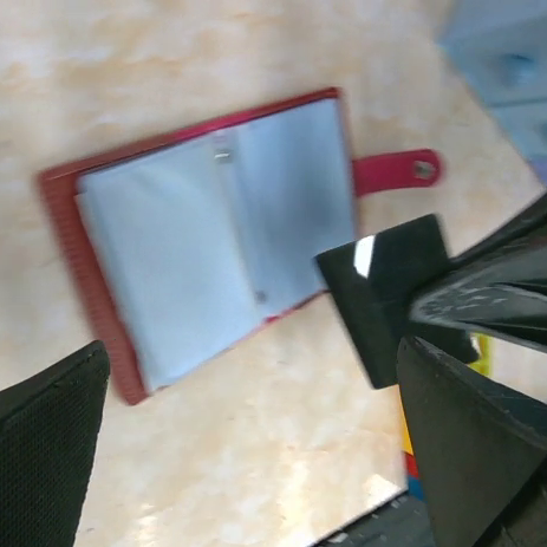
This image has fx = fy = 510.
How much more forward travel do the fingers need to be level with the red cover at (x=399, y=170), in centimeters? Around 14.8 cm
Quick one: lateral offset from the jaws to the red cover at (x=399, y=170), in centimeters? Right by 7.9 cm
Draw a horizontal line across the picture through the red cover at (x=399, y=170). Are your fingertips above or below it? Below
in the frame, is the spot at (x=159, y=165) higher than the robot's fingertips Yes
